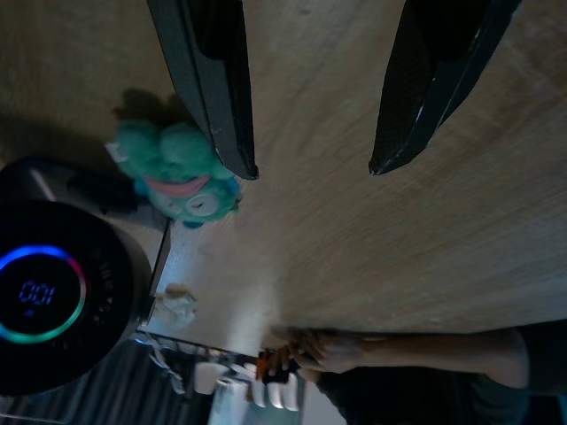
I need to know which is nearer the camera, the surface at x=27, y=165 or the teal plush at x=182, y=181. the teal plush at x=182, y=181
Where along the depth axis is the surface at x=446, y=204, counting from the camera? about 0.279 metres
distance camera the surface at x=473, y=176 about 0.246 metres
